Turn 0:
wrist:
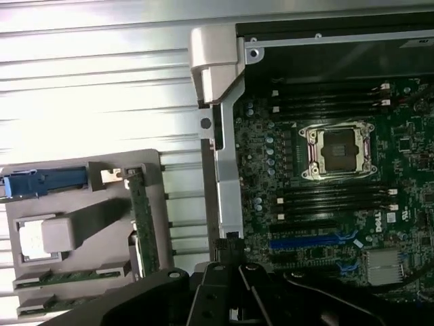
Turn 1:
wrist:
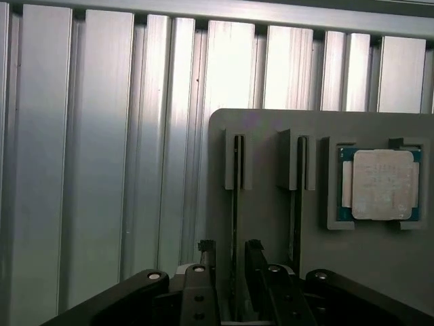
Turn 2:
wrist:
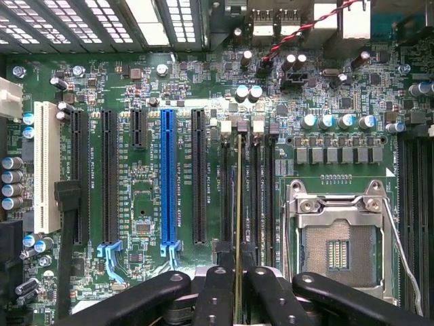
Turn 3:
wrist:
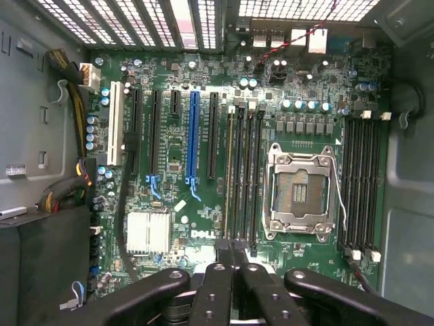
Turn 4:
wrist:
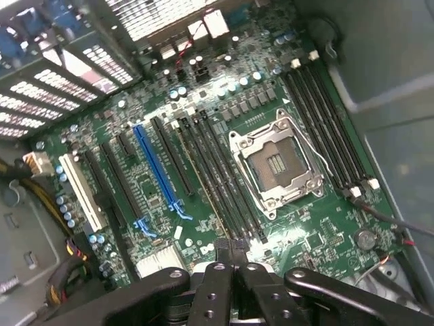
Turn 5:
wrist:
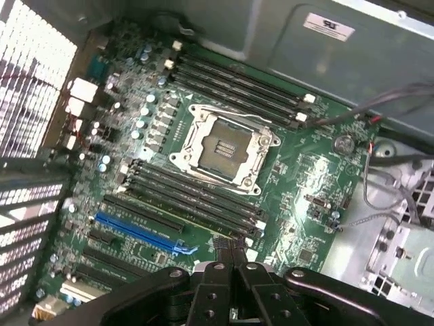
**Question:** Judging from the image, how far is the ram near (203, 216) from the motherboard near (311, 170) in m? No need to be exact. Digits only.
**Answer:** 0.13

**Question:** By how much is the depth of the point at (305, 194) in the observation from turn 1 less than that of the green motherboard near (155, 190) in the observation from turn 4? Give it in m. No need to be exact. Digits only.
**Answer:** 0.12

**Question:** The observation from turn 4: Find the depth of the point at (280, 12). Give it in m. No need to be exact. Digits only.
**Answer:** 0.29

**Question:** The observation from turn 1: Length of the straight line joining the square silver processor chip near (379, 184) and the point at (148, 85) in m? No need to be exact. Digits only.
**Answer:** 0.16

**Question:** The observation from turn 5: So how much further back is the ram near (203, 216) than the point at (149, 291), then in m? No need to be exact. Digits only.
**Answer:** 0.20

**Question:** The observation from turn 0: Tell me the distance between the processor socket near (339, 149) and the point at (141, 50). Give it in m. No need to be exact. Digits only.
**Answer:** 0.30

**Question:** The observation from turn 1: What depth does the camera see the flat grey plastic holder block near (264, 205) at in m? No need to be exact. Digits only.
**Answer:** 0.17

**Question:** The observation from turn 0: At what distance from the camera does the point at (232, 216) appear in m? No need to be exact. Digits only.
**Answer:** 0.21

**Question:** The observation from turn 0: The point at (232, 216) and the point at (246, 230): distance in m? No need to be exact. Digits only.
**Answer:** 0.16

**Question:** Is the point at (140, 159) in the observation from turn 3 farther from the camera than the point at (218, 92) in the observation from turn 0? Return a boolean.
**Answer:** true

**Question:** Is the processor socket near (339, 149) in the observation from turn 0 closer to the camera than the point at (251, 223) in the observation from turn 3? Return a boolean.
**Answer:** false

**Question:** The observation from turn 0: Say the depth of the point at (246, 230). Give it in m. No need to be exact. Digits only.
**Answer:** 0.36

